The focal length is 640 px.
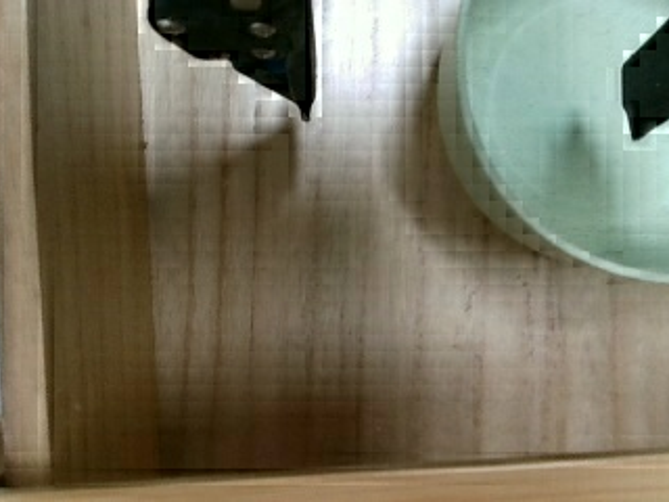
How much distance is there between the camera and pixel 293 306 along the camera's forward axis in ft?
0.682

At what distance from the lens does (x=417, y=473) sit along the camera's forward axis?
0.109 meters

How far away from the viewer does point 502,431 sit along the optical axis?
8.30 inches

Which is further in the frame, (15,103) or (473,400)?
(473,400)

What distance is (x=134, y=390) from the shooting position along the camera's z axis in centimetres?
18.2

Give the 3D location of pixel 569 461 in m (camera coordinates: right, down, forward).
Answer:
(0.041, 0.036, 0.112)

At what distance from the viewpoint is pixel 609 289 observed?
0.212 m

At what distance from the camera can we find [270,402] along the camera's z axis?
0.207 meters

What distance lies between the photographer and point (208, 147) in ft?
0.676

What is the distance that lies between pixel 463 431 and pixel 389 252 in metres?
0.063

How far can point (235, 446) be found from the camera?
0.677ft

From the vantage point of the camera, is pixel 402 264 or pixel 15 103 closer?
pixel 15 103

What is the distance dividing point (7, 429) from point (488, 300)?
0.144m

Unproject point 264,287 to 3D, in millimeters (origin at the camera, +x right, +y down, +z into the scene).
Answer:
(-22, 12, 207)

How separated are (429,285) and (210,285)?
7.1 centimetres

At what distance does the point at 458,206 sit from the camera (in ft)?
0.694

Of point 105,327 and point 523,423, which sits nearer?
point 105,327

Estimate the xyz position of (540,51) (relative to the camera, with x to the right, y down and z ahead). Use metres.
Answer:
(0.068, -0.066, 0.212)

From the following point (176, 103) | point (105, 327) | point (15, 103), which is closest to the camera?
point (15, 103)

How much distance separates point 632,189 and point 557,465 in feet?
0.433

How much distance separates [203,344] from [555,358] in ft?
0.374

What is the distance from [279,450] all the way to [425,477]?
0.352 ft

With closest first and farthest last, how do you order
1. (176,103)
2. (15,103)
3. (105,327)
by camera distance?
(15,103) → (105,327) → (176,103)
